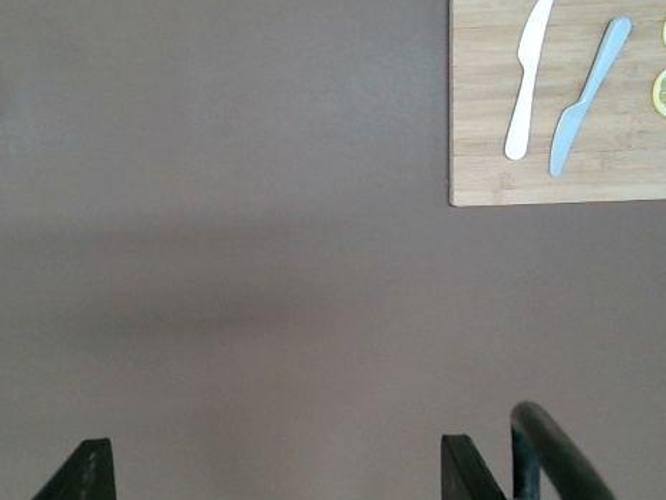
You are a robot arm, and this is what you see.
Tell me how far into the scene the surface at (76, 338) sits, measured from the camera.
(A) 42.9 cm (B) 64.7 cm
B
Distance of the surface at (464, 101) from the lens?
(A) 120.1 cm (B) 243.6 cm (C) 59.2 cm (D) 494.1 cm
C
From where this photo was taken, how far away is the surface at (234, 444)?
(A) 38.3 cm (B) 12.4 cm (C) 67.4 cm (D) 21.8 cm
C
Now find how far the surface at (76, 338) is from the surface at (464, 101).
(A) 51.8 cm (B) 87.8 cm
A
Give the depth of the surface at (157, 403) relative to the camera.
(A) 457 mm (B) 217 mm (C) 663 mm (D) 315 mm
C
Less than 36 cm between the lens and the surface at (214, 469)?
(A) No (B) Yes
A
